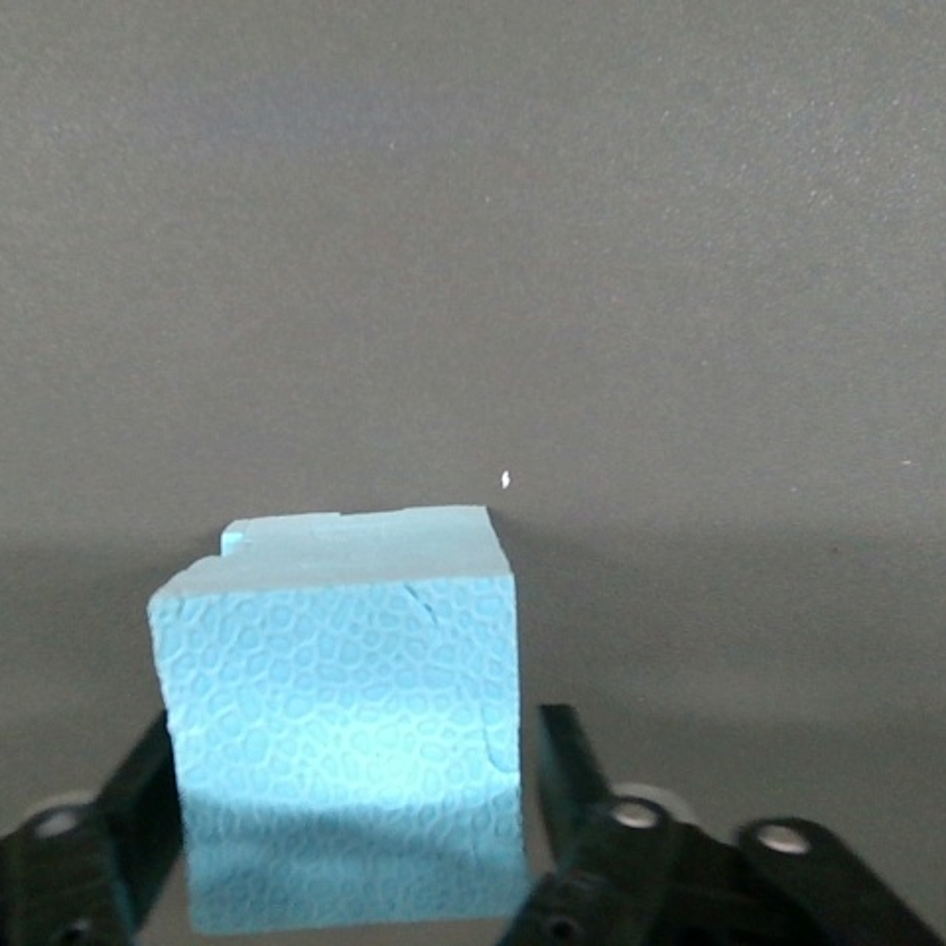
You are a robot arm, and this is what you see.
fingertip-to-light blue block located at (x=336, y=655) distance	0.050 meters
